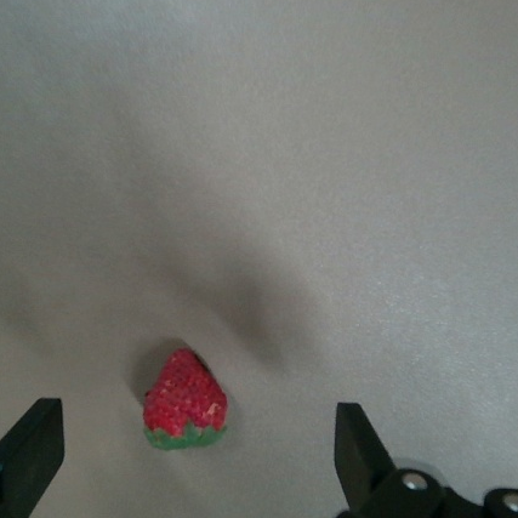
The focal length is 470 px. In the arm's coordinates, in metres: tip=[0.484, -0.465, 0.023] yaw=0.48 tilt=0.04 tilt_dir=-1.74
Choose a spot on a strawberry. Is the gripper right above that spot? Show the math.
Strawberry: pixel (186, 400)
Where the gripper would land: (201, 420)
Error right in the picture ≈ -0.005 m
Error up in the picture ≈ 0.007 m
Picture right, in the arm's axes = (cos(yaw), sin(yaw)) = (cos(0.48), sin(0.48)) = (0.887, 0.462)
Picture up, in the arm's axes = (-sin(yaw), cos(yaw)) = (-0.462, 0.887)
Move = error right · picture right + error up · picture up = -0.005 · (0.887, 0.462) + 0.007 · (-0.462, 0.887) = (-0.008, 0.004) m
Target = tip + move = (0.484, -0.465) + (-0.008, 0.004) = (0.476, -0.461) m
Distance to move = √((-0.008)² + 0.004²) = 0.009 m
Lined up (within 0.02 m)? 0.009 < 0.02, so yes
